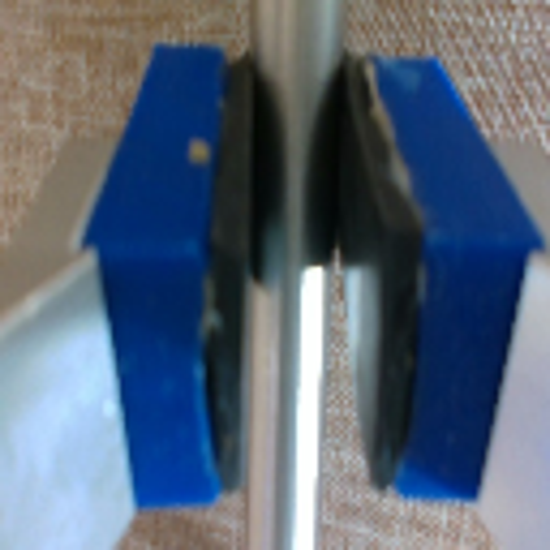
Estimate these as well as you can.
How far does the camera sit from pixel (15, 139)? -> Approximately 22.9 cm.
